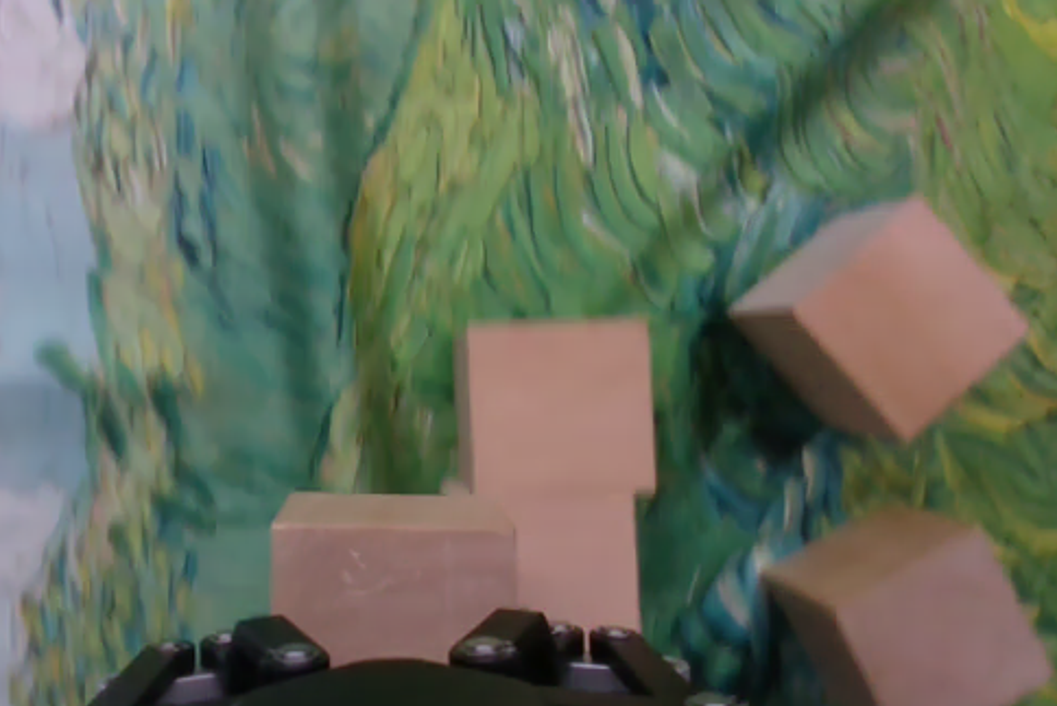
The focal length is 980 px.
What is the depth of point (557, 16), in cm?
37.7
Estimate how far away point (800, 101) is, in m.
0.38
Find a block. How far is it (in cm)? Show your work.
Position in the image: (883, 320)
Opposite edges: (799, 393), (964, 247)
Apparent size = √((964 − 799)² + (393 − 247)²) = 220 px
Physical size ≈ 7.5 cm
Distance from the camera = focal length × physical size ÷ apparent size = 980 × 7.5 ÷ 220 = 33.4 cm
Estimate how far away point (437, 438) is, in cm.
37.7
